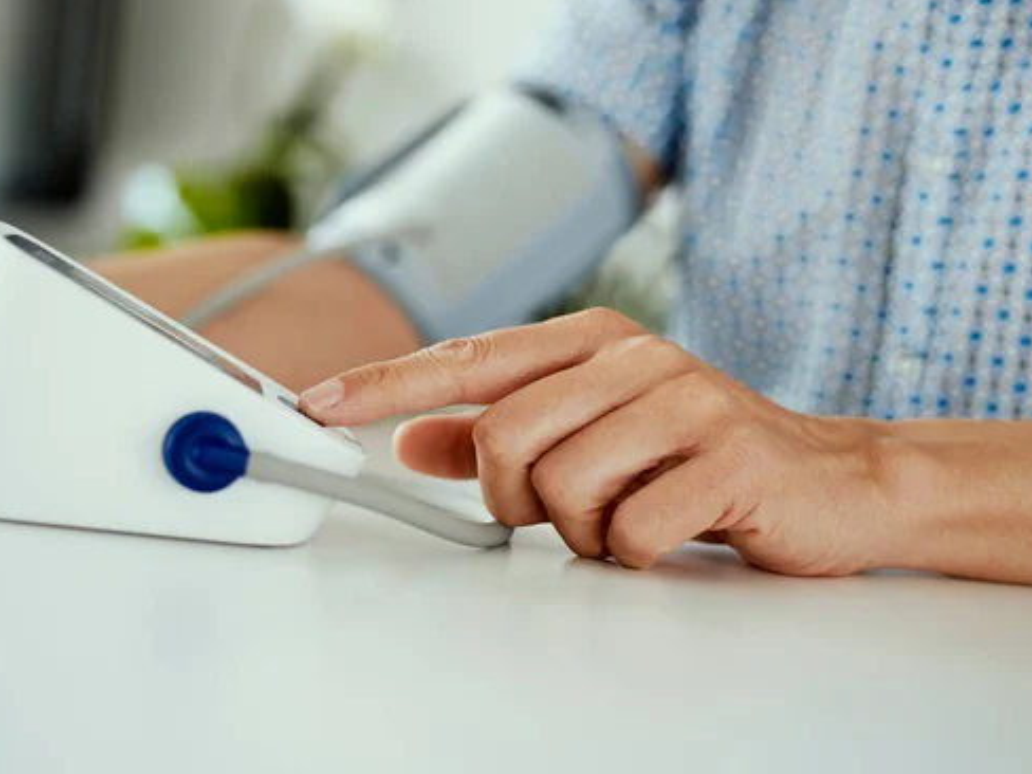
Need the closer of the spot at x=538, y=476 and the spot at x=842, y=20 to the camera.
(A) the spot at x=842, y=20
(B) the spot at x=538, y=476
B
What's the depth of the blood pressure cuff in this frame?
(A) 21.2 cm
(B) 85.5 cm
(C) 42.6 cm
B
I'm trying to figure out how much farther back the spot at x=555, y=218 is than the spot at x=999, y=394. Any idea?
(A) 13.0 cm
(B) 28.3 cm
(C) 6.0 cm
A
Between the blood pressure cuff at x=487, y=214 and the spot at x=555, y=218, what's the distance?
(A) 2.0 cm
(B) 1.2 cm
(C) 3.4 cm
C
What's the length of the vector from the spot at x=842, y=20 to the spot at x=999, y=394?
(A) 36.8 cm
(B) 55.5 cm
(C) 24.4 cm
(D) 16.2 cm
D
